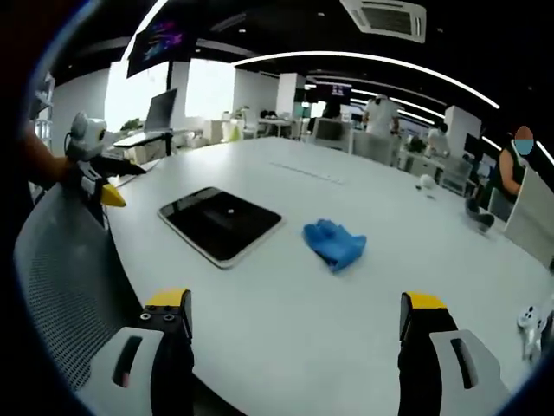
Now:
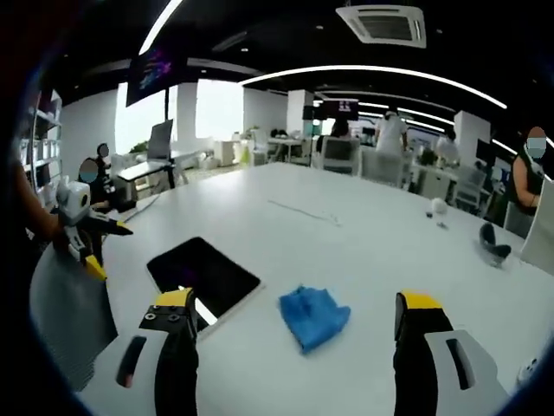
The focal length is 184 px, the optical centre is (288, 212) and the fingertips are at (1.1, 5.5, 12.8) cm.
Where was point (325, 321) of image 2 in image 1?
[348, 244]
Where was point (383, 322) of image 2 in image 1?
[392, 257]
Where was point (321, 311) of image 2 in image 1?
[343, 237]
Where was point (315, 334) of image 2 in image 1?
[343, 252]
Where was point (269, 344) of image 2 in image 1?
[300, 266]
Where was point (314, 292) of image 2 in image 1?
[333, 225]
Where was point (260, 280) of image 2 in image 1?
[281, 217]
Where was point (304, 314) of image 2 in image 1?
[328, 240]
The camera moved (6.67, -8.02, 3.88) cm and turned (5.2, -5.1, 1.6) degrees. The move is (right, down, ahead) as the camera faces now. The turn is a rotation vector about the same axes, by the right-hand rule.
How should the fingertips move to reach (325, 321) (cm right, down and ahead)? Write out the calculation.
In image 1: (348, 244)
Lens distortion: too large to triangulate
Depth by eye ≈ 21.9 cm
Right of the camera ≈ 5.1 cm
Down from the camera ≈ 15.2 cm
Offset = (right, down, depth) - fingertips = (5.1, 15.2, 21.9) - (1.1, 5.5, 12.8) = (4.0, 9.7, 9.1) cm
Between the fingers? no
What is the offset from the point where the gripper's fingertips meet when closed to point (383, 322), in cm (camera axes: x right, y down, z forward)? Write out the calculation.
In image 1: (392, 257)
Lens distortion: too large to triangulate
Depth by eye ≈ 22.5 cm
Right of the camera ≈ 15.1 cm
Down from the camera ≈ 17.6 cm
Offset = (right, down, depth) - fingertips = (15.1, 17.6, 22.5) - (1.1, 5.5, 12.8) = (14.0, 12.1, 9.7) cm
Between the fingers? no
